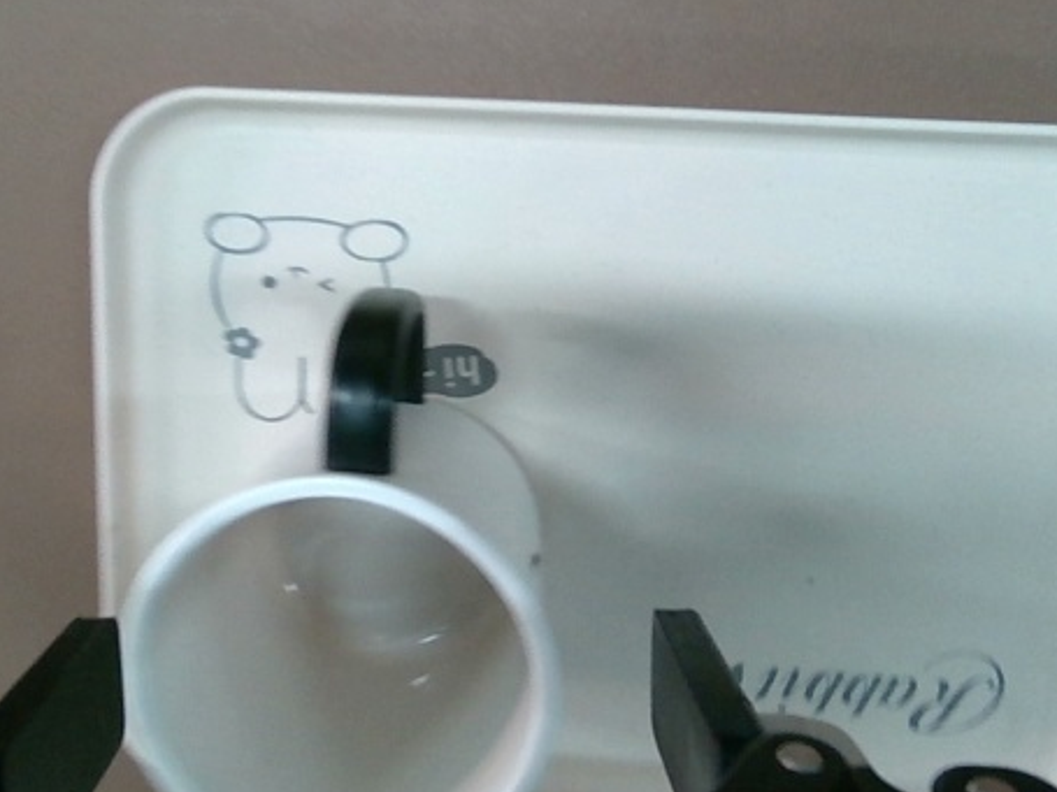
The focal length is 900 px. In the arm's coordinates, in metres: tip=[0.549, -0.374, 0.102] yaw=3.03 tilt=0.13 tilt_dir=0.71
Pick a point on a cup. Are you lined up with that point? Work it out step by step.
Cup: at (338, 690)
Going straight down, the gripper lands at: (442, 445)
Gap right in the image ~ -0.030 m
Gap up in the image ~ -0.070 m
Image right, in the arm's axes = (cos(yaw), sin(yaw)) = (cos(3.03), sin(3.03)) = (-0.994, 0.111)
Image up, in the arm's axes = (-sin(yaw), cos(yaw)) = (-0.111, -0.994)
Move = gap right * image right + gap up * image up = -0.030 * (-0.994, 0.111) + (-0.070) * (-0.111, -0.994) = (0.038, 0.066) m
Goal = tip + move = (0.549, -0.374) + (0.038, 0.066) = (0.587, -0.308) m
Distance to move = sqrt(0.038**2 + 0.066**2) = 0.076 m
Lined up (within 0.02 m)? 0.076 >= 0.02, so no
